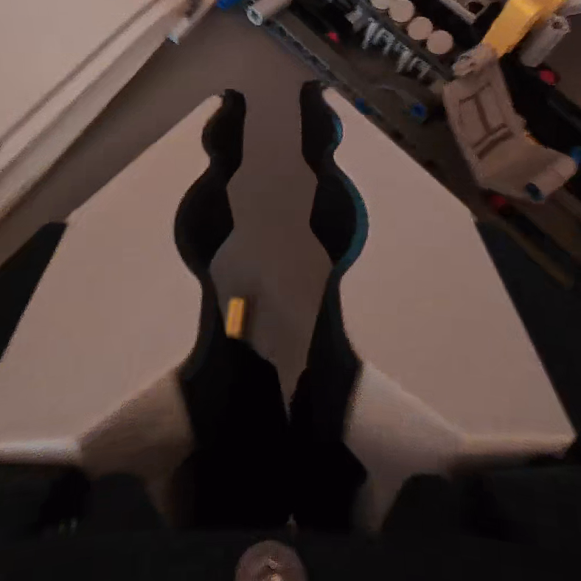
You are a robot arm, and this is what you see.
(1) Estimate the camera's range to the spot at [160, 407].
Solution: The spot at [160, 407] appears at a camera distance of 7.2 cm.
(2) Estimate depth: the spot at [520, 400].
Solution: The range from the camera to the spot at [520, 400] is 7.3 cm.
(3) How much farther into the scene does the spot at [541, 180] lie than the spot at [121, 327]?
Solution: Taking the spot at [121, 327] as the reference, the spot at [541, 180] is farther away by 8.3 cm.
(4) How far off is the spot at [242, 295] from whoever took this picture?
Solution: Judging by eye, the spot at [242, 295] is 18.2 cm from the camera.
